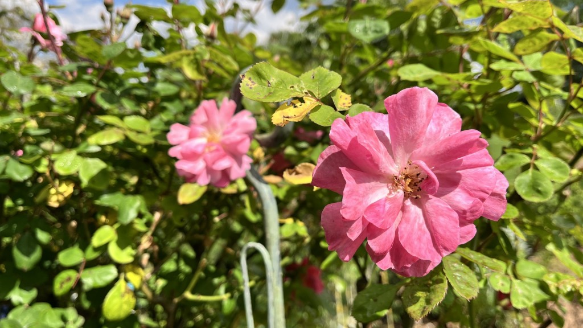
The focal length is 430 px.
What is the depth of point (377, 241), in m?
0.17
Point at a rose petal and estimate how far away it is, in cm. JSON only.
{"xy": [409, 120], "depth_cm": 17.4}
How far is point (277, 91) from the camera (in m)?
0.19
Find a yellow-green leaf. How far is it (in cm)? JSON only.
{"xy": [293, 111], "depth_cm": 18.1}
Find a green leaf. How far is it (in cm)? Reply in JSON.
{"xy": [270, 84], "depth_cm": 18.9}
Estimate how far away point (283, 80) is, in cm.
19.2
